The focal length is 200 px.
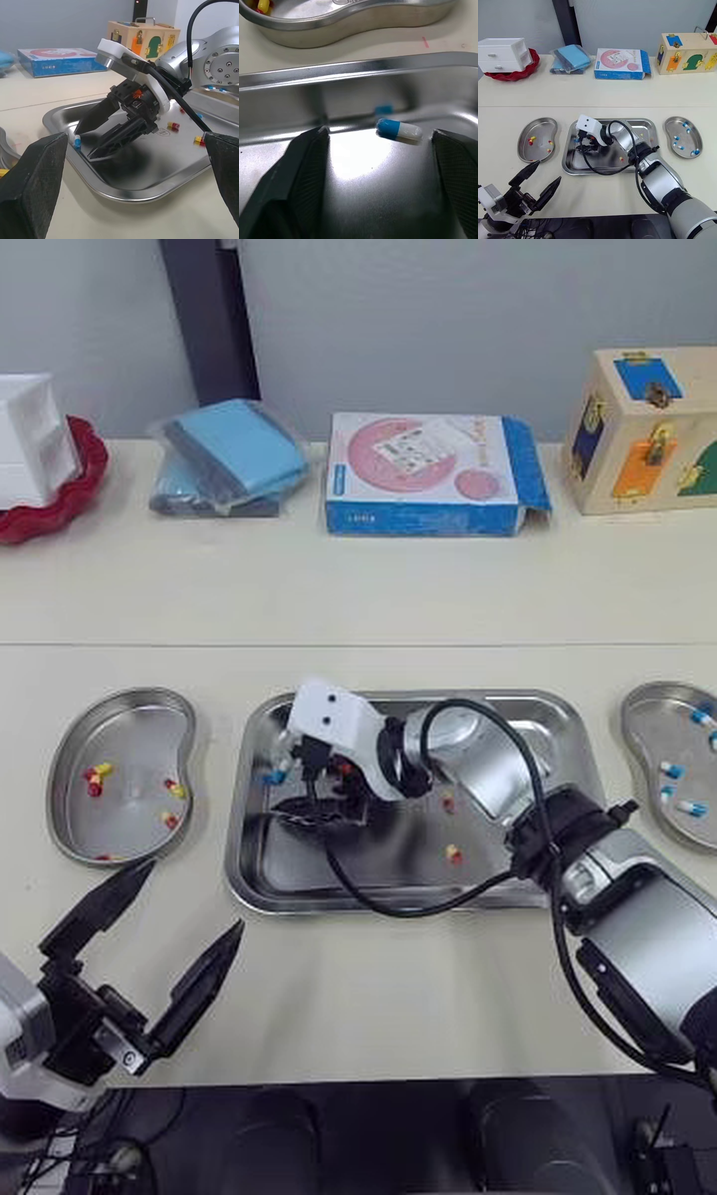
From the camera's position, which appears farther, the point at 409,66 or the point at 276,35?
the point at 276,35

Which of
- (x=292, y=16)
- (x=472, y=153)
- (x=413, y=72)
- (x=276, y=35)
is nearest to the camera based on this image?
(x=472, y=153)

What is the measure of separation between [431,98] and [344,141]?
5.1 cm

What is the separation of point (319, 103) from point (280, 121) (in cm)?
2.3

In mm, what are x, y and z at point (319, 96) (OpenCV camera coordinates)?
(-19, -11, 96)

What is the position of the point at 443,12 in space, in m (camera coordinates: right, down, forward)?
(0.060, -0.076, 0.134)

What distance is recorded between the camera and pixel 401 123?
10.3 centimetres

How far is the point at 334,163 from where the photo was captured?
3.81 inches

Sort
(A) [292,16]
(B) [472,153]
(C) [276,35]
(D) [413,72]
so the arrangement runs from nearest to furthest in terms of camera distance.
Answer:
(B) [472,153], (D) [413,72], (C) [276,35], (A) [292,16]

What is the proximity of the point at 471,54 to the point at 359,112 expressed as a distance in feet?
0.213

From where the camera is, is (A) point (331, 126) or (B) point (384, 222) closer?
(B) point (384, 222)

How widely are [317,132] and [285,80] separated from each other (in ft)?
0.093

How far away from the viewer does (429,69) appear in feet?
0.312

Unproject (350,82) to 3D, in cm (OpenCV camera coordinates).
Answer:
(-0.4, -1.8, 9.4)

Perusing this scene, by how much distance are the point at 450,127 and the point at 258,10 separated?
157 mm

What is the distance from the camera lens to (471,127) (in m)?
0.103

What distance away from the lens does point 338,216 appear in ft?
0.278

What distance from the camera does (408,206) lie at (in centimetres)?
8.6

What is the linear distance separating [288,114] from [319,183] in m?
0.039

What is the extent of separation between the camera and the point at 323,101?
98mm

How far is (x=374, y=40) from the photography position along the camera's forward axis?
0.139 m

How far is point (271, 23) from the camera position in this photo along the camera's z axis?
0.122 m

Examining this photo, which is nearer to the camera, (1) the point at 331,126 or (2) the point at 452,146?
(2) the point at 452,146
